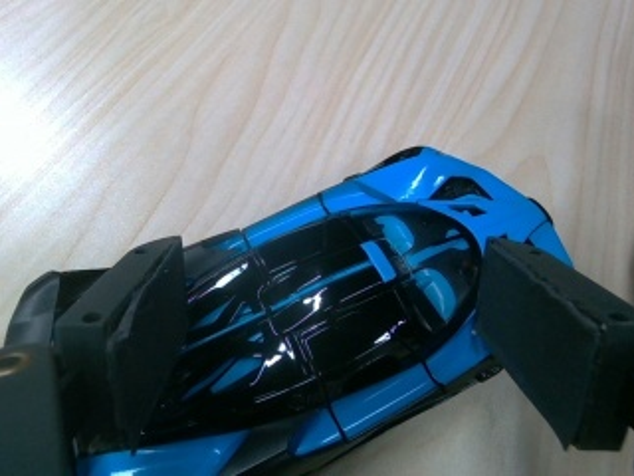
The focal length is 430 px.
Of the blue toy car @ x=337, y=298 and the table @ x=218, y=100, the camera is farther from the table.
Of the surface at x=44, y=254 and the surface at x=12, y=137, the camera is farther from the surface at x=12, y=137.
Of the surface at x=76, y=330 and the surface at x=617, y=86, the camera is farther from the surface at x=617, y=86.
The blue toy car @ x=337, y=298 and the surface at x=264, y=108 are 10.3 cm apart.
The surface at x=262, y=38 is at a depth of 20.0 cm.
The distance from the camera to the surface at x=195, y=24 is 20.4 cm.
The camera sees the surface at x=264, y=108 at a depth of 17.8 cm.
The vector from the surface at x=44, y=254 to the table @ x=218, y=100 has a length of 9.1 cm.
